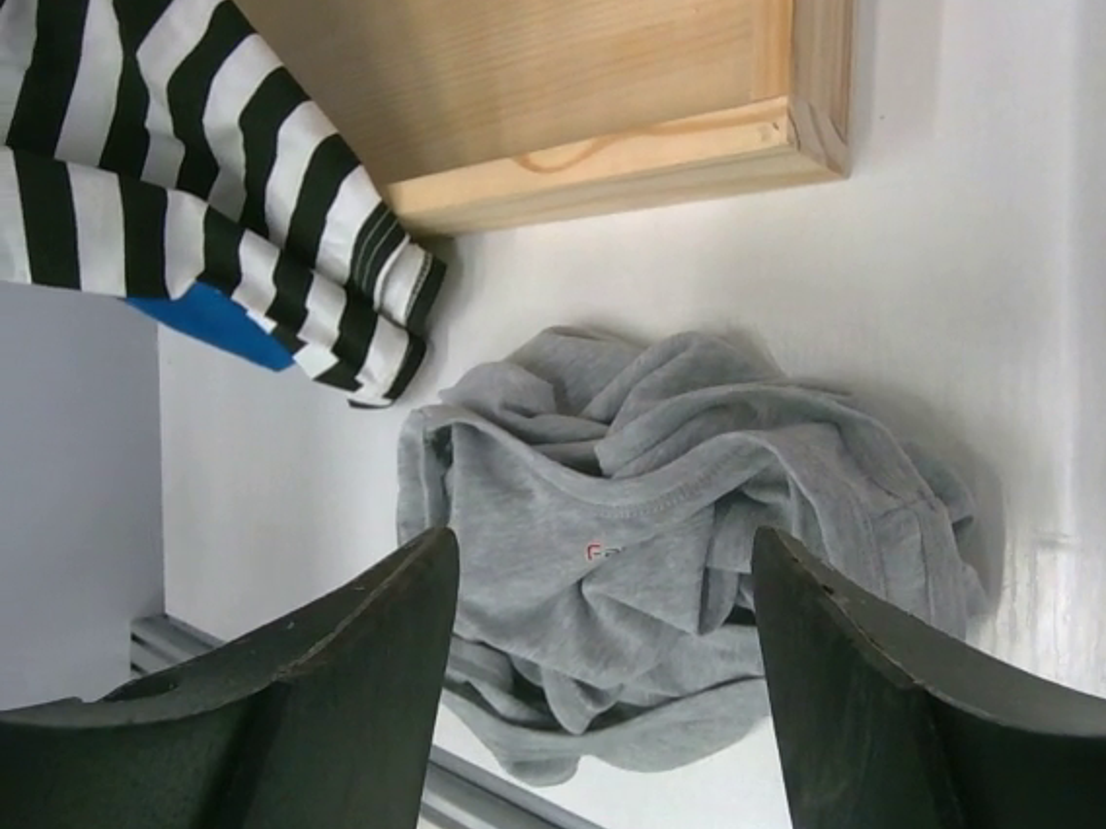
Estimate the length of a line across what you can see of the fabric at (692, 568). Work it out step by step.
Physical size: about 17.6 cm
Opposite edges: (582, 334), (762, 715)
Size in the image = sqrt((762 - 582)^2 + (715 - 334)^2) = 421 px
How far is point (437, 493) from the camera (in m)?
0.33
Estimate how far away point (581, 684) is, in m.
0.31
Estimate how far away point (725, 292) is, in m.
0.32
